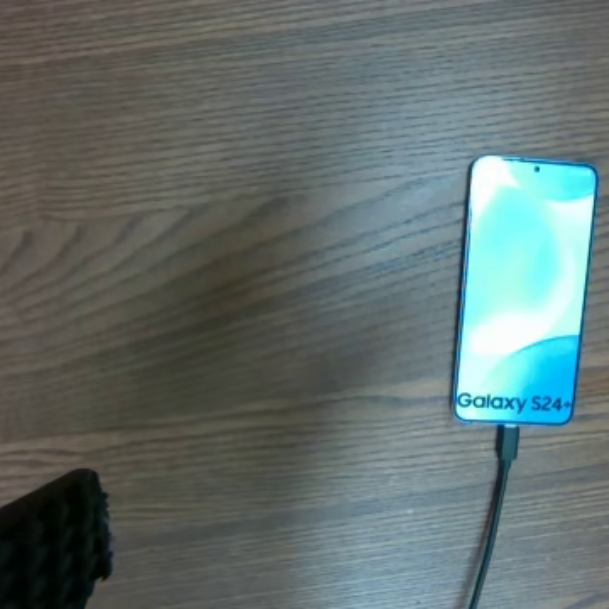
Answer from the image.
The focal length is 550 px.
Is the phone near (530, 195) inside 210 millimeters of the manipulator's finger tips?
no
